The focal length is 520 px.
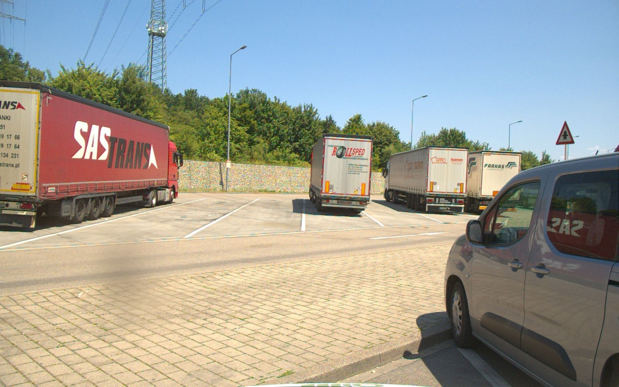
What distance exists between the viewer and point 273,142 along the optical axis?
56573 millimetres

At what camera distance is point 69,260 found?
1042 centimetres

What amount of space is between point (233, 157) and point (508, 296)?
48894mm

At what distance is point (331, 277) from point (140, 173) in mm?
17438

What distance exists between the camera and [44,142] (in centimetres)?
1485

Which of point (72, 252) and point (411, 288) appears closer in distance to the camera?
point (411, 288)

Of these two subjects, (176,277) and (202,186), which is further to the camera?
(202,186)

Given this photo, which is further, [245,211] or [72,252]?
[245,211]

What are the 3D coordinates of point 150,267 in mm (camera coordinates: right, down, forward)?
(-3009, 1342, 9548)

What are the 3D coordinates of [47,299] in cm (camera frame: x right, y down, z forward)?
(-311, 120, 605)

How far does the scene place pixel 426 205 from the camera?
32.3 meters

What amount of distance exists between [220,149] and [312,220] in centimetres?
2938

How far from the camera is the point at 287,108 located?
2338 inches

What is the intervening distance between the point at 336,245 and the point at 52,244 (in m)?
7.23

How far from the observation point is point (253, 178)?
167 ft

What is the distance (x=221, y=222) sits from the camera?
67.3 feet

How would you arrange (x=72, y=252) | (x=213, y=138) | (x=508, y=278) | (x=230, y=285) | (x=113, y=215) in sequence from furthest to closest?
(x=213, y=138) > (x=113, y=215) > (x=72, y=252) > (x=230, y=285) > (x=508, y=278)

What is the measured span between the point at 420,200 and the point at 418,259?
23650mm

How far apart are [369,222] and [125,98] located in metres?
28.7

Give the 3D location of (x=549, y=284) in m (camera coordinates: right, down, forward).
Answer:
(1.58, 0.60, 3.51)

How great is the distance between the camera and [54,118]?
15.3m

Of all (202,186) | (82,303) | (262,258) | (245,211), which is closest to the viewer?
(82,303)

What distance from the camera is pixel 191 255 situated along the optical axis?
37.3 ft
